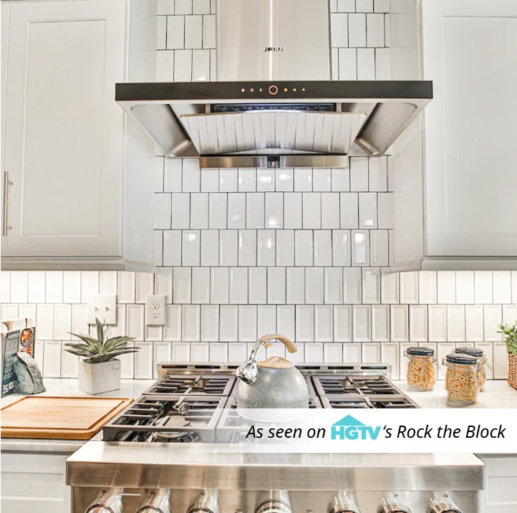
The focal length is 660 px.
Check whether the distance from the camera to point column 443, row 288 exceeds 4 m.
No.
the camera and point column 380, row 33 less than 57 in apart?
No.
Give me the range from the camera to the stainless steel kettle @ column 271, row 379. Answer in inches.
Around 72.1 in.
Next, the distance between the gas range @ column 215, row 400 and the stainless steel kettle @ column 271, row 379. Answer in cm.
I'd say 25.2 cm.
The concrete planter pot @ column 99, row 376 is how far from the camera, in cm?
218.5 cm, roughly.
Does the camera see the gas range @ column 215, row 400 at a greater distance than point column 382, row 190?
No.
